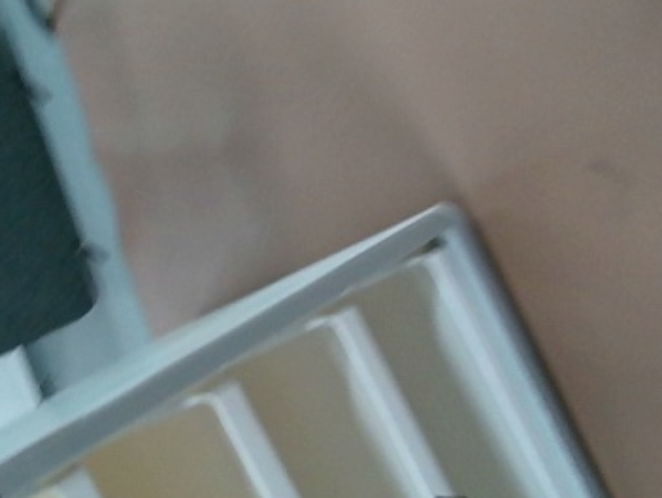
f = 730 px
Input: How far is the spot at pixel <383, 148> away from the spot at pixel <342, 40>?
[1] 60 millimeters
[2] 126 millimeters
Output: 1
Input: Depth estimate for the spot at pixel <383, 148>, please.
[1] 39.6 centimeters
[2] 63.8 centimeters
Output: 1
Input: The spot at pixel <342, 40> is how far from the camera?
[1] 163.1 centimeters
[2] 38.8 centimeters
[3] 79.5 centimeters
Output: 2
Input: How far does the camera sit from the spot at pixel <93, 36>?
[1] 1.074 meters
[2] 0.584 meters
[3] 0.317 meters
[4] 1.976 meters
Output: 2
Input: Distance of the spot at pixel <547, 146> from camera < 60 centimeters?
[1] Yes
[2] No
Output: 1
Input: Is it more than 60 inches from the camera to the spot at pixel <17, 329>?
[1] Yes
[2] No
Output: 1
